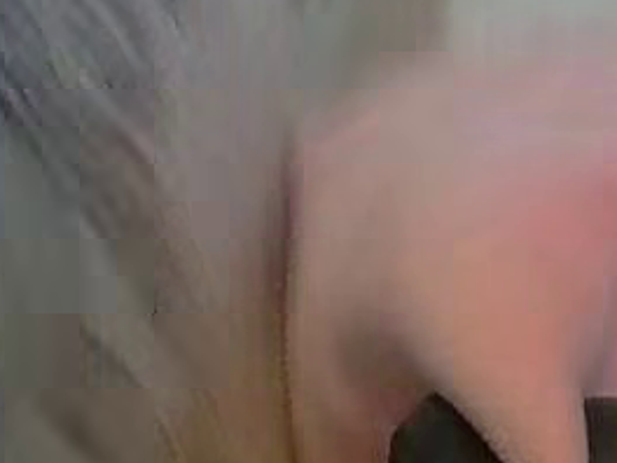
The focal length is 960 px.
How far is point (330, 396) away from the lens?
0.112m

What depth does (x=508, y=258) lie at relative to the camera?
0.329ft

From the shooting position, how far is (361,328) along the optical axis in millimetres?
104

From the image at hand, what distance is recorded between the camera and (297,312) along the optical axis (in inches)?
4.90

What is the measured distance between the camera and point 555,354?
86 millimetres

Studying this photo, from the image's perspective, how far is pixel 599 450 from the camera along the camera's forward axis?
75 mm

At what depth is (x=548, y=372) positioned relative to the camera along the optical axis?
0.265ft

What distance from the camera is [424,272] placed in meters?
0.099
